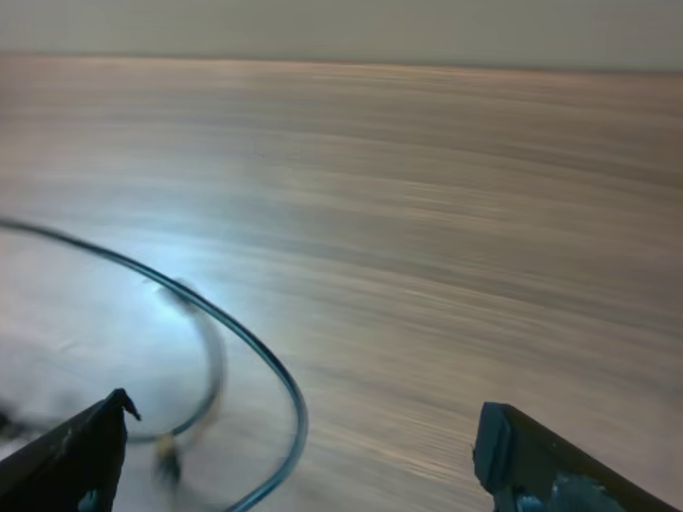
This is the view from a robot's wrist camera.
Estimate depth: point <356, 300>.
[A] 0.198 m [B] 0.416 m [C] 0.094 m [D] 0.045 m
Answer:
[B] 0.416 m
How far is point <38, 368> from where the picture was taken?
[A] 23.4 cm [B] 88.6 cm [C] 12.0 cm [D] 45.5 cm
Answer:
[D] 45.5 cm
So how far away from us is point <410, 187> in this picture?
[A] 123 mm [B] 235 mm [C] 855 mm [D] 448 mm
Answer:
[D] 448 mm
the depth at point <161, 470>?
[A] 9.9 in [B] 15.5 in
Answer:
[B] 15.5 in
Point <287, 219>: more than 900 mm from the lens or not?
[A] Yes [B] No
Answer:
[B] No
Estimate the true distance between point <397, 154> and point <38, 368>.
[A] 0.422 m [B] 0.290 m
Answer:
[A] 0.422 m
